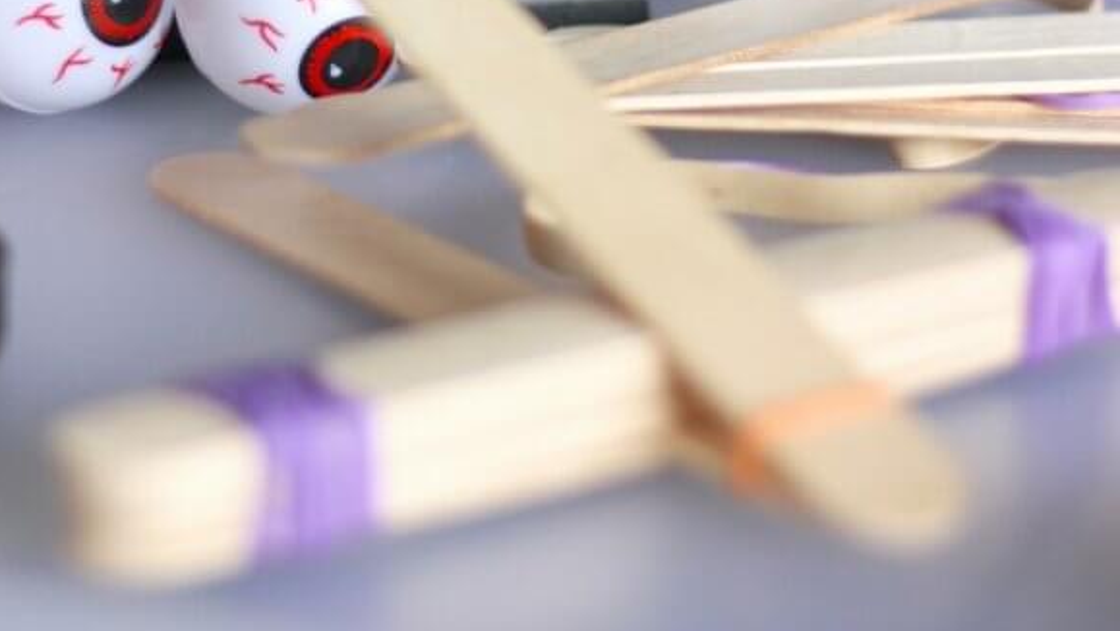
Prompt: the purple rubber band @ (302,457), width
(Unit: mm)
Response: 15

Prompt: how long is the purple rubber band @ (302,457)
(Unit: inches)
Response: 1

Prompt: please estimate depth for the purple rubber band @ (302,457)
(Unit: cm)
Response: 57

